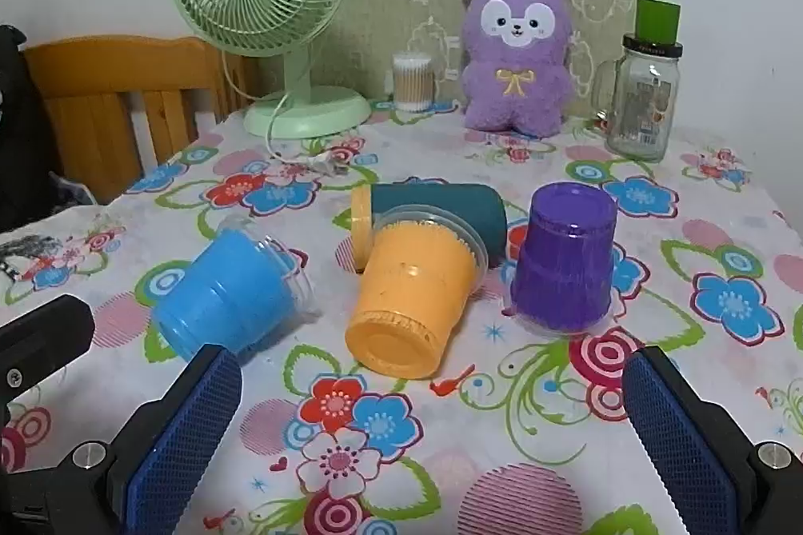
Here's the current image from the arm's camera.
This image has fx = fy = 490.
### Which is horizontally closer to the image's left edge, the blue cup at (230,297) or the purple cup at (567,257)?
the blue cup

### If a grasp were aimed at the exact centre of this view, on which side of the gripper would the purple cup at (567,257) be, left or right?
right

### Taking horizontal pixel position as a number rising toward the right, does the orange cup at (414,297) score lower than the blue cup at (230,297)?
no

